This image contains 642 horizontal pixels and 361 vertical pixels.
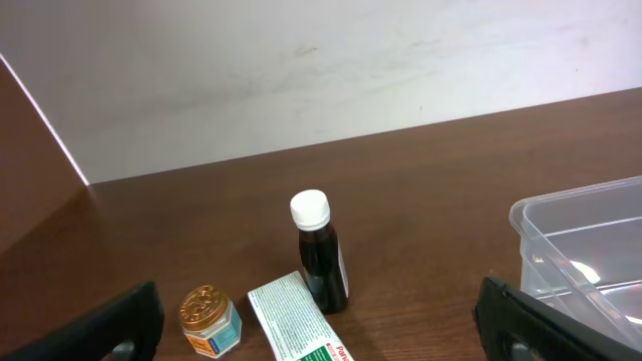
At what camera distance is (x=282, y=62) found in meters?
0.57

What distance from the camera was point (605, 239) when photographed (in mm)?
245

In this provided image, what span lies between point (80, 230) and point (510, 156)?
678 mm

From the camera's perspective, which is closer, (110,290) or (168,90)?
(110,290)

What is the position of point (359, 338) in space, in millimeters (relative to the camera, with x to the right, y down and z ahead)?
(31, 130, 269)

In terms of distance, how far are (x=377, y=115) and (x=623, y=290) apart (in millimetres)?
432

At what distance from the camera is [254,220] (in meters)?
0.45

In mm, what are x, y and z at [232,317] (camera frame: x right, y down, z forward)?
(-77, 116, 277)

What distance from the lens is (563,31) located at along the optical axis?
1.735ft

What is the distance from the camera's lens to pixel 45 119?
24.80 inches

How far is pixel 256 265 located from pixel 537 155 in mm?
405

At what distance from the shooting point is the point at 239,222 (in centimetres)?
45.8

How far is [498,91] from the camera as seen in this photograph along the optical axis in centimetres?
58.1

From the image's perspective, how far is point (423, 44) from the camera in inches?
21.46

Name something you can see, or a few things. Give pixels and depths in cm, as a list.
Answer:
- white cap [310, 209]: 25.0 cm
- small gold-lidded jar [209, 320]: 25.8 cm
- white wall [300, 69]: 57.1 cm

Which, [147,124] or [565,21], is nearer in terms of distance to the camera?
[565,21]

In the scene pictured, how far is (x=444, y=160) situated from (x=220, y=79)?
40.9 cm

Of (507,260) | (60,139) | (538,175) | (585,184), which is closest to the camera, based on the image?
(507,260)
